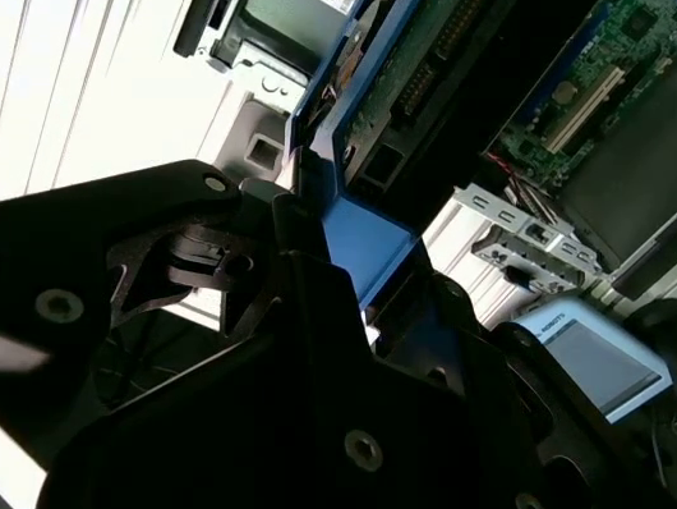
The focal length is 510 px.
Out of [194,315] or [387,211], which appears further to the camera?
[194,315]

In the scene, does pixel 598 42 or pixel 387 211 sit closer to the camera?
pixel 387 211

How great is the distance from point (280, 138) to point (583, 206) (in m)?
0.28

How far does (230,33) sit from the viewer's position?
273mm

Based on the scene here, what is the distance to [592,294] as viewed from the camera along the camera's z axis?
59.6 centimetres

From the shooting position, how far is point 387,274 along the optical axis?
134mm

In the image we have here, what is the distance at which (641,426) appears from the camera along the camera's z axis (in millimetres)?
1958

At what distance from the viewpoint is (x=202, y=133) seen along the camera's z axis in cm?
47.8

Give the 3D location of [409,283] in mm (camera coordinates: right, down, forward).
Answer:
(18, 7, 134)

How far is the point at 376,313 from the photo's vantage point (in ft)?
0.45

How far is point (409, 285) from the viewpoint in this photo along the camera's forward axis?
0.13 meters

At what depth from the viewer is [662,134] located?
402 mm

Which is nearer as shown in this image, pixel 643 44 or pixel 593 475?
pixel 593 475

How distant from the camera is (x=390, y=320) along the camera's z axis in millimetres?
132

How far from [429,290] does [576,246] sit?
267mm

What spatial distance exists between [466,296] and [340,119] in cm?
6.9

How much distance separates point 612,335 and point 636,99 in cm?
27.0

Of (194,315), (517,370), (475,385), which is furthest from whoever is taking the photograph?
(194,315)

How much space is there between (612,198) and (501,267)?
10.8 centimetres

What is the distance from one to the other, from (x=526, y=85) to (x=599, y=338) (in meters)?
0.56

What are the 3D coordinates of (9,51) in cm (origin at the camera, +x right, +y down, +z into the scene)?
(-29.6, -18.2, 43.1)

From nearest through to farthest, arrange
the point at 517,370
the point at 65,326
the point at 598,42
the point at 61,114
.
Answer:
the point at 65,326 < the point at 517,370 < the point at 598,42 < the point at 61,114

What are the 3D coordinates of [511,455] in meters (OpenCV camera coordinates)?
(0.027, 0.031, 0.081)
